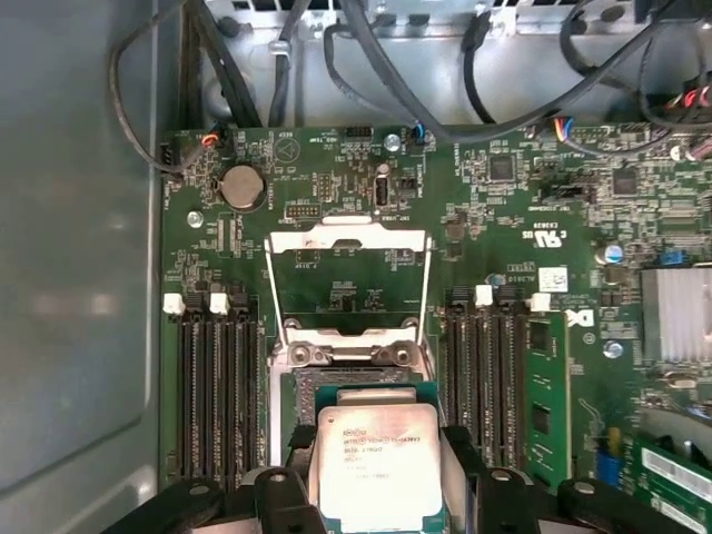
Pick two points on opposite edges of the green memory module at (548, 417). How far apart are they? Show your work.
Actual span ≈ 7.0 cm
Edges: (547, 313), (549, 485)
Apparent span = √((549 - 547)² + (485 - 313)²) = 172 px
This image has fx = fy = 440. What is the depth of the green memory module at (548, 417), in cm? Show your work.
Depth = focal length × actual span / apparent span = 440 × 7.0 / 172 = 17.9 cm
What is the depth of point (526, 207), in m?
0.207
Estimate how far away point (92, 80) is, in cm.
16.2
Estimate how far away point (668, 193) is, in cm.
20.6
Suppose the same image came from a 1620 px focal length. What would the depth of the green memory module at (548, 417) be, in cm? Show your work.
Depth = focal length × actual span / apparent span = 1620 × 7.0 / 172 = 65.9 cm
